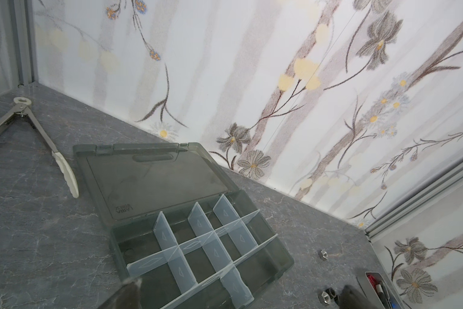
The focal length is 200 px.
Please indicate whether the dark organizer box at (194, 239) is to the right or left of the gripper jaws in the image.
Left.
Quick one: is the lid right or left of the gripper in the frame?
Left.
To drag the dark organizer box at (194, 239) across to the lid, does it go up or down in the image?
Up.
